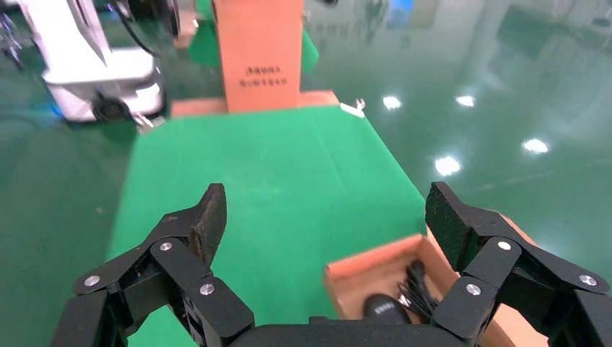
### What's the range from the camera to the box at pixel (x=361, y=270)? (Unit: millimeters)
504 mm

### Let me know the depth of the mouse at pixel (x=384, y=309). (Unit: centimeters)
43.8 cm

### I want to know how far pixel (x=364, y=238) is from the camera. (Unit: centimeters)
56.1 cm

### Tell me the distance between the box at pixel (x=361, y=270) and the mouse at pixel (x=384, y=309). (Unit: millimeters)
78 mm

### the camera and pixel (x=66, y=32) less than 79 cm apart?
no

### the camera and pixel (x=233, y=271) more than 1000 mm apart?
no

